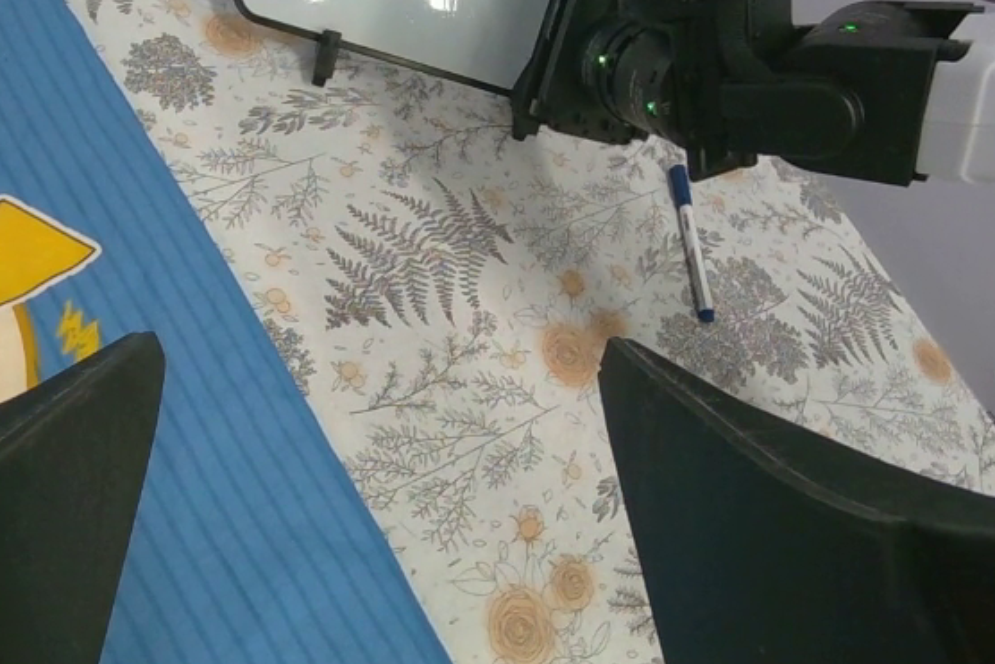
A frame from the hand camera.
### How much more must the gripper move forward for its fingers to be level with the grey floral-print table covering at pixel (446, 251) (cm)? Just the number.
24.6

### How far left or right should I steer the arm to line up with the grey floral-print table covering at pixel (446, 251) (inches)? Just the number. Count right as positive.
1.4

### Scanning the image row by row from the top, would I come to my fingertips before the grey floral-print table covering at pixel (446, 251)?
no

